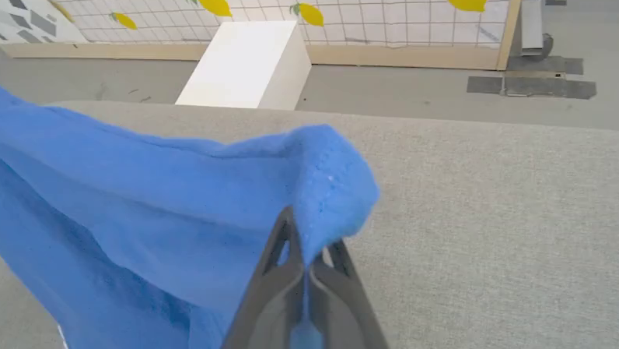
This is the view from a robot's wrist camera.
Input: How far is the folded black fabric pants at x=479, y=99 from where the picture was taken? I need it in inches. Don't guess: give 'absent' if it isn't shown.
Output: absent
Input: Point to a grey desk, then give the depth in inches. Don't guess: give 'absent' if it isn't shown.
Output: x=573, y=253, 12 inches
